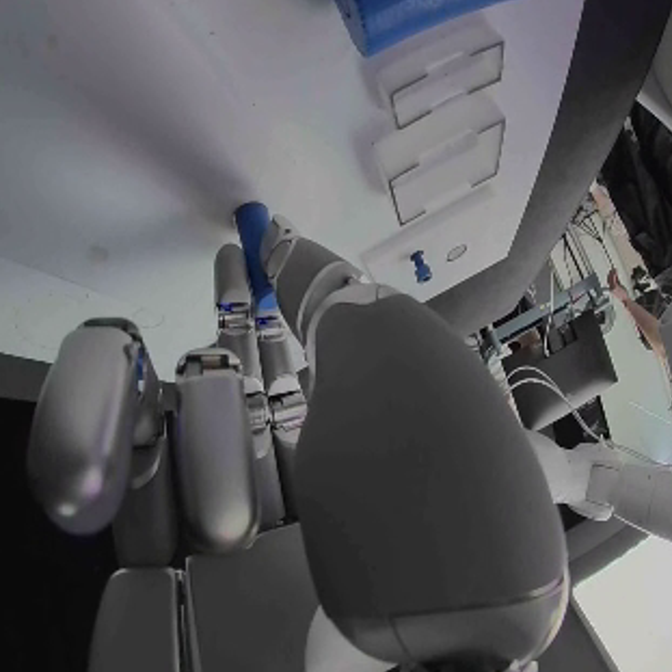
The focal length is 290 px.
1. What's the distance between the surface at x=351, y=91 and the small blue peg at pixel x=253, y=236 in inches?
~2.6 in
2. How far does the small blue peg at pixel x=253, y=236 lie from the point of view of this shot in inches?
~4.8 in
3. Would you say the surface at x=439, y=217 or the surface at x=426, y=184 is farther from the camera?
the surface at x=439, y=217
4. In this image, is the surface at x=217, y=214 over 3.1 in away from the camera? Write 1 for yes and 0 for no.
1
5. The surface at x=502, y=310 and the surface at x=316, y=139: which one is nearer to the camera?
the surface at x=316, y=139
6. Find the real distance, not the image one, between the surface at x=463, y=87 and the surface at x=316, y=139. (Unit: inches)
~2.8 in
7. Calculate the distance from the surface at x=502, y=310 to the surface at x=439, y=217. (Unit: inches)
~19.1 in
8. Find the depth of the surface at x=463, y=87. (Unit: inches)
~4.1 in
